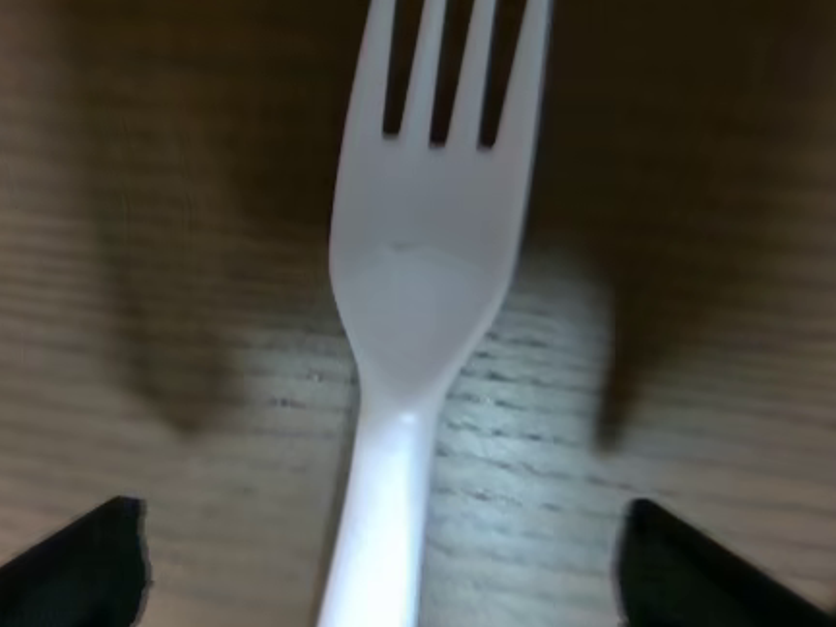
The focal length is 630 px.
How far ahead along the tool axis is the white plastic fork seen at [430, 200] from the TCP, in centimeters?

That'd be 1.2 centimeters.

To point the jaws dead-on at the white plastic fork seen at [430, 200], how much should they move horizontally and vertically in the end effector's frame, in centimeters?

Move the gripper 0.9 centimeters to the right and 4.8 centimeters up.

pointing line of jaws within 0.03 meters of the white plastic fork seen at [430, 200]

no

